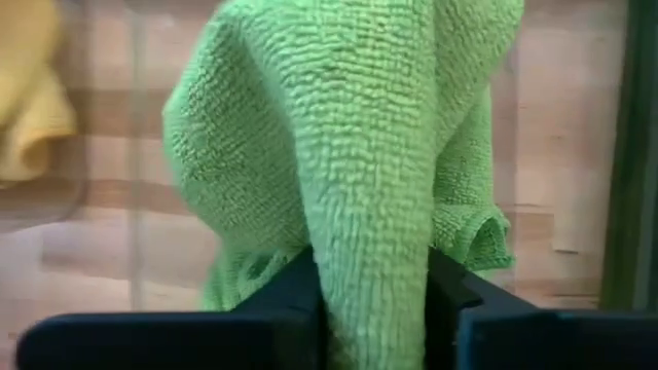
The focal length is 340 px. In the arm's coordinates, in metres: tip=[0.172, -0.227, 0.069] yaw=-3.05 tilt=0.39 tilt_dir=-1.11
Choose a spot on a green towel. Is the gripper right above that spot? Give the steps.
Green towel: pixel (350, 134)
Spot straight below the gripper: (367, 243)
Offset right in the image ≈ -0.001 m
Offset up in the image ≈ 0.028 m
Image right, in the arm's axes = (cos(yaw), sin(yaw)) = (cos(-3.05), sin(-3.05)) = (-0.996, -0.091)
Image up, in the arm's axes = (-sin(yaw), cos(yaw)) = (0.091, -0.996)
Move = offset right × image right + offset up × image up = -0.001 × (-0.996, -0.091) + 0.028 × (0.091, -0.996) = (0.004, -0.028) m
Target = tip + move = (0.172, -0.227) + (0.004, -0.028) = (0.176, -0.255) m
Distance to move = √(0.004² + (-0.028)²) = 0.028 m
Lined up (within 0.02 m)? 0.028 ≥ 0.02, so no
